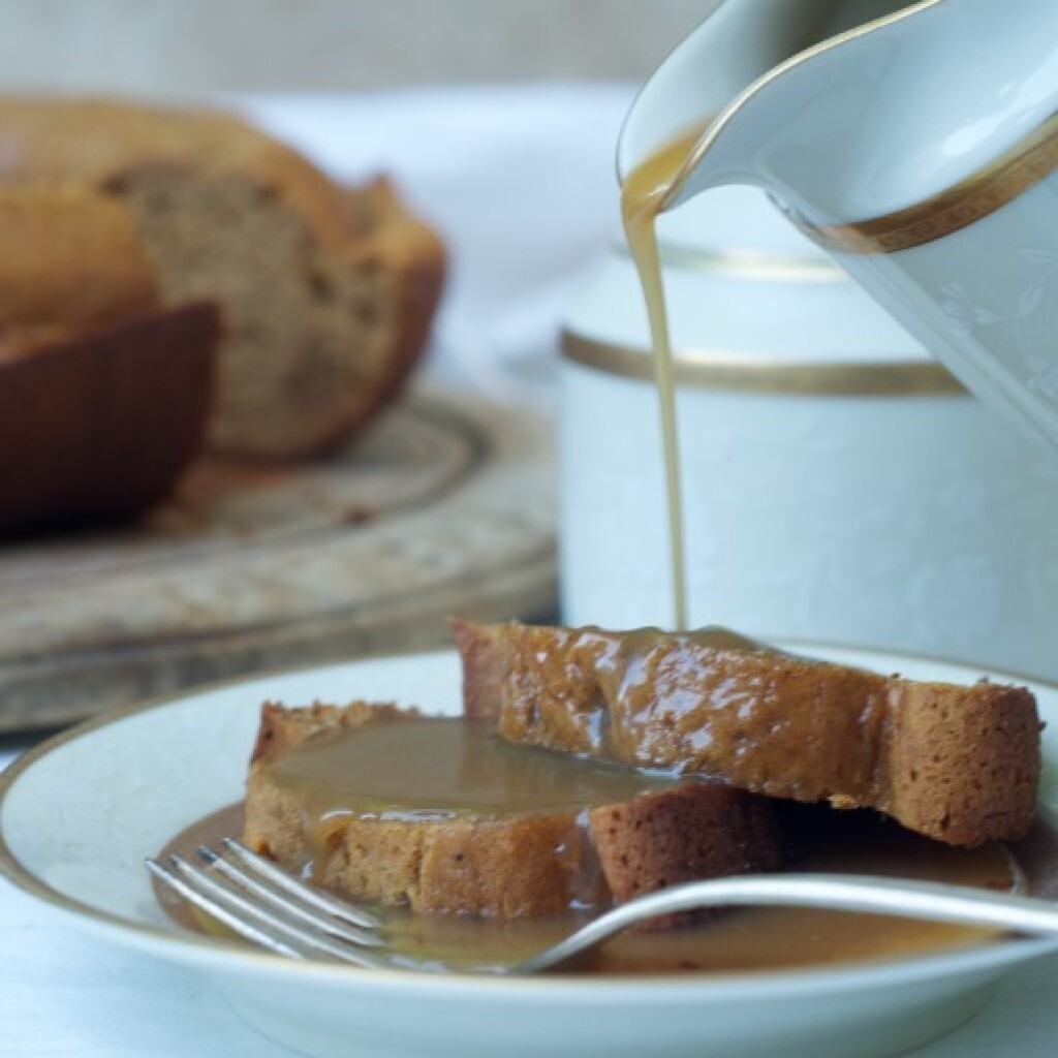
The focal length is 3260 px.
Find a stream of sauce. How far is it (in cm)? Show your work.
Pixel: (647, 265)
Endpoints: (651, 159), (680, 628)
Size in the image = sqrt((680 - 651)**2 + (628 - 159)**2) = 470 px
Real size ~ 8.3 cm
Depth = focal length * real size / size in the image = 3260 * 8.3 / 470 = 57.6 cm
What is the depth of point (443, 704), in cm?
62.4
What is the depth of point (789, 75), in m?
0.520
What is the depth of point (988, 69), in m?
0.516
